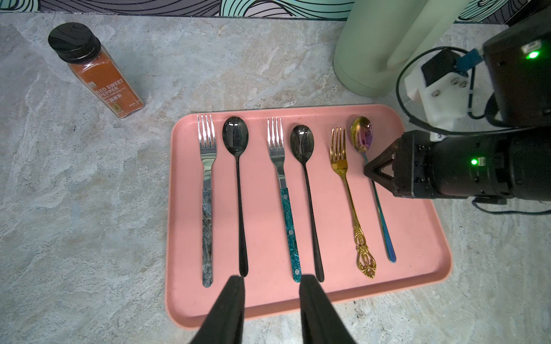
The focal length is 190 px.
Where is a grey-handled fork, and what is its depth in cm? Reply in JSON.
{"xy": [207, 138], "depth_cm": 29.6}
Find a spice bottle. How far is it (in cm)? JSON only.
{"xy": [79, 48], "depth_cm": 21.0}
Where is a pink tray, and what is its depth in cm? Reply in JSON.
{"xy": [422, 267], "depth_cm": 27.0}
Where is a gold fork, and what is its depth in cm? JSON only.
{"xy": [366, 263], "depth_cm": 26.3}
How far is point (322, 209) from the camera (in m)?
0.281
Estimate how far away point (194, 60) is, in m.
0.352
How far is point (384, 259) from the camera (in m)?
0.268
